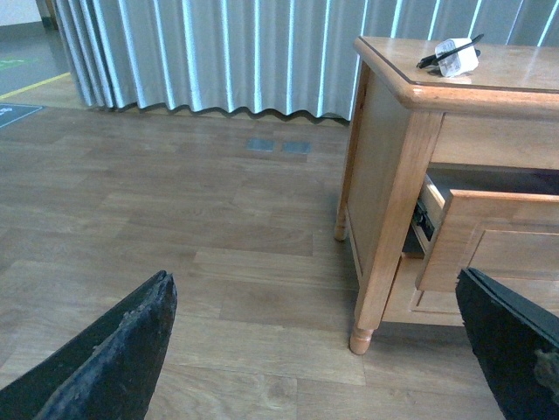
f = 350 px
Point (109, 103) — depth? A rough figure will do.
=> 1889 mm
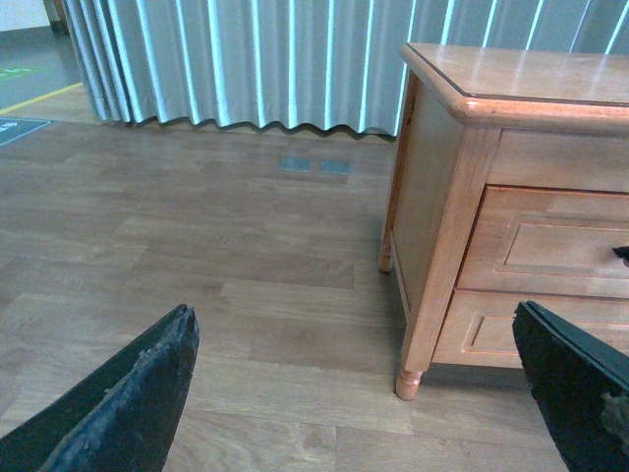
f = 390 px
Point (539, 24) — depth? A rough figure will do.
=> 1447 mm
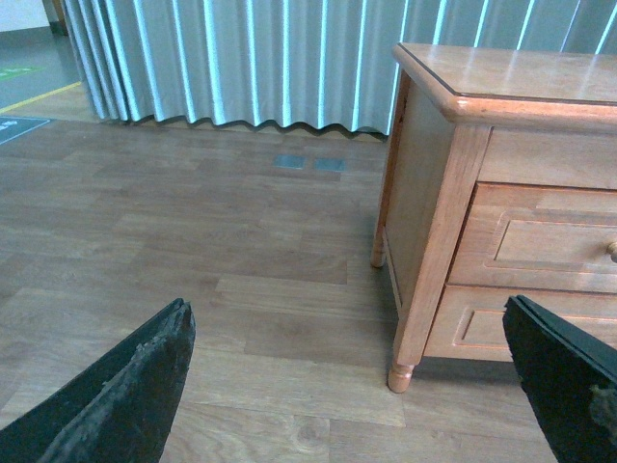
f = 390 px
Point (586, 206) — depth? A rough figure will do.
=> 445 mm
